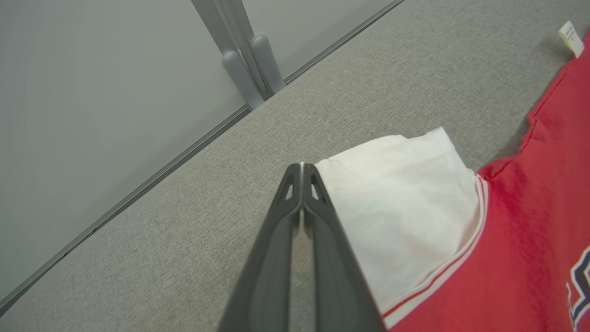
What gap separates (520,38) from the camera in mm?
235

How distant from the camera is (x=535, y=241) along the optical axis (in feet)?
0.50

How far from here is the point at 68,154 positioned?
401mm

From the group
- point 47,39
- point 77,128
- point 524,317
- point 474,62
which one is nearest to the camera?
point 524,317

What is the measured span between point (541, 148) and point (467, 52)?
12.4cm

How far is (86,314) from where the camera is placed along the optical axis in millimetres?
191

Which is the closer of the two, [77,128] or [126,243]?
[126,243]

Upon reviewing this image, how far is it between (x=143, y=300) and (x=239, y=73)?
44.4 cm

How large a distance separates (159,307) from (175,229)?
6.3 centimetres

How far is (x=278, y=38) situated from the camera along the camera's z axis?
0.49 m

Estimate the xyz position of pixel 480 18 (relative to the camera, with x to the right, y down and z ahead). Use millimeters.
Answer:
(222, -167, 259)

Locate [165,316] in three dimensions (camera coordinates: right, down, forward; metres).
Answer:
(-0.105, 0.129, 0.176)

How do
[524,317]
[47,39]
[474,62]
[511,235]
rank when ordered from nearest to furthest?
[524,317] < [511,235] < [474,62] < [47,39]

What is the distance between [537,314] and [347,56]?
0.28 metres

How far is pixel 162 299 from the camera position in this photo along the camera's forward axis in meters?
0.18

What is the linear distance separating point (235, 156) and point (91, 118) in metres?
0.34

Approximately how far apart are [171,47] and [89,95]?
15.5cm

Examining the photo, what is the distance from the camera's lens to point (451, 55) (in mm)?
239

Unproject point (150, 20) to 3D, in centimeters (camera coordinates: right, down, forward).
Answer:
(-22.1, -21.0, 33.5)

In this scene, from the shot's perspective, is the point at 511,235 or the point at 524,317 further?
the point at 511,235

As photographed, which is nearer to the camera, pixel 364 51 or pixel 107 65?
pixel 364 51

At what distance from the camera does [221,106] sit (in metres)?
0.55

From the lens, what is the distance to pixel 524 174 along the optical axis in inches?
6.59
